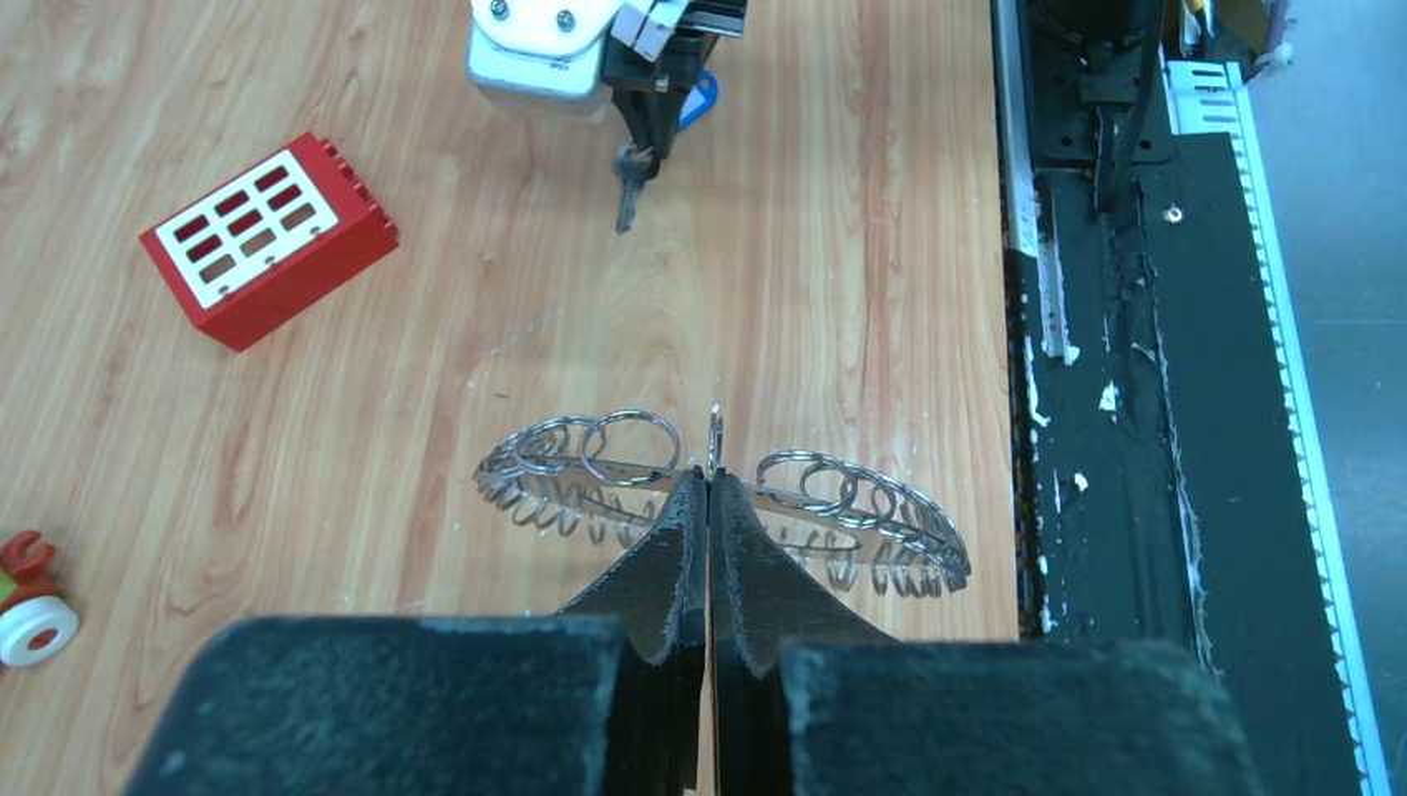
Input: Pushing the toy leftward: does that bring it nearer the image centre?
Output: No.
Input: Which appears later when sweeping across the photo from left to right, the red block seen at (x=291, y=228) or the toy?
Output: The red block.
